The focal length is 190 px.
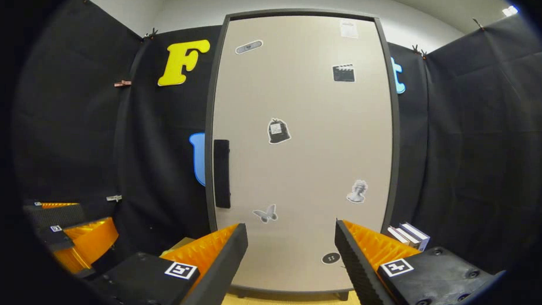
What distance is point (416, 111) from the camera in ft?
2.778

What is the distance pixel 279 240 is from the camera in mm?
332

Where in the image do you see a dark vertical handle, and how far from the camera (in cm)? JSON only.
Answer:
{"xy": [221, 173], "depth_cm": 33.3}

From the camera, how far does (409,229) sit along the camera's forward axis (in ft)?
1.481

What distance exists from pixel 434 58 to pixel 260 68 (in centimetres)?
122.8

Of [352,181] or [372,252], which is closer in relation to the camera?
[372,252]

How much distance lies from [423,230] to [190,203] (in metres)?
1.382

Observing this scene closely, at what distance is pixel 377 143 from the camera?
295 mm

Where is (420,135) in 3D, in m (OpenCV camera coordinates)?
(0.887, -0.099, 0.857)

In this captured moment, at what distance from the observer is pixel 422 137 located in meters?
0.857

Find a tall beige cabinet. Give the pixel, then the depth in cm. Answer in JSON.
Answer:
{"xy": [303, 158], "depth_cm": 31.8}

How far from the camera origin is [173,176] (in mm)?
870

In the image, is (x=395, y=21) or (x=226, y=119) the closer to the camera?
(x=226, y=119)

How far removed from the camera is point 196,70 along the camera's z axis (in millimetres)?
829

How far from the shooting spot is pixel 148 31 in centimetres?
74.2

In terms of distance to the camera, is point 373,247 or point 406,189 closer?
point 373,247

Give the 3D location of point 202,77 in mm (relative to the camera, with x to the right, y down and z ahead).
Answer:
(-358, -424, 840)

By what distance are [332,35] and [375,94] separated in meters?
0.165

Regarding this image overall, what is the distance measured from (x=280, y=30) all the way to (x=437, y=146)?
1099mm
